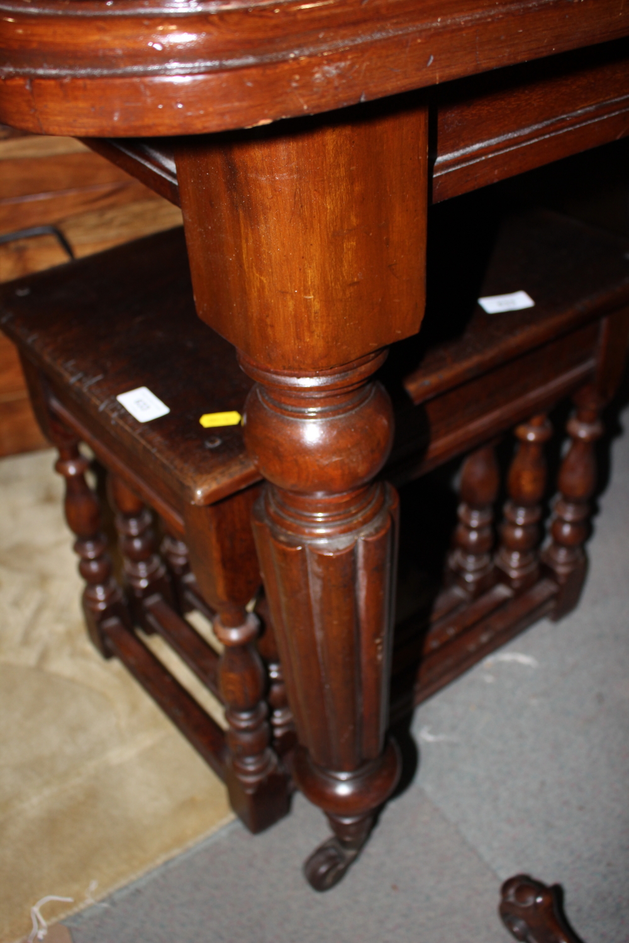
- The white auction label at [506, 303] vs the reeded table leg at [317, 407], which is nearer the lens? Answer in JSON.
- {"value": "reeded table leg"}
